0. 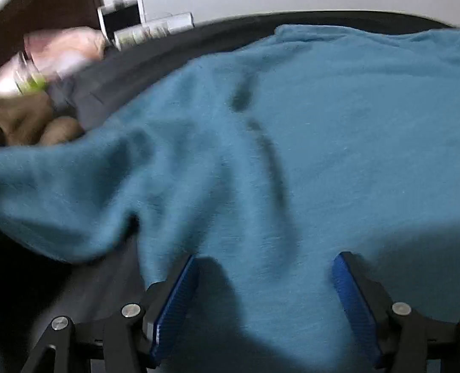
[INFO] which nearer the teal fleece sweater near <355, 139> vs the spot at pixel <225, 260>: the spot at pixel <225, 260>
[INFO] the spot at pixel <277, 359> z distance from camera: 0.093 metres
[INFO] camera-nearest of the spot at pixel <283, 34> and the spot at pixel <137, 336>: the spot at pixel <137, 336>
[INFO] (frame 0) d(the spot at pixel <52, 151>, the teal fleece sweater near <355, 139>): 0.208 metres
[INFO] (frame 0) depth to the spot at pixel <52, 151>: 0.142 metres
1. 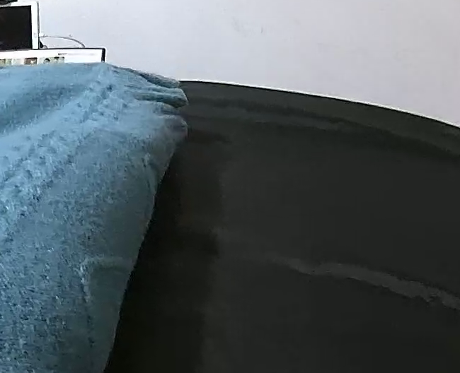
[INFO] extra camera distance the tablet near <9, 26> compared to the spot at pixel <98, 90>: 0.639 metres
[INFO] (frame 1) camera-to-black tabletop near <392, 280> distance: 0.226 metres
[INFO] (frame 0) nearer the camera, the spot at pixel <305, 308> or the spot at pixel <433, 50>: the spot at pixel <305, 308>
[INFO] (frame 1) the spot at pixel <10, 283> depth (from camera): 0.113 metres
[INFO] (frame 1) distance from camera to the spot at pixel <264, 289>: 0.206 metres
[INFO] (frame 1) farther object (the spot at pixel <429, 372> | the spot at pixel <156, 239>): the spot at pixel <156, 239>
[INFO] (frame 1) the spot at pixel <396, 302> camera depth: 0.211 metres
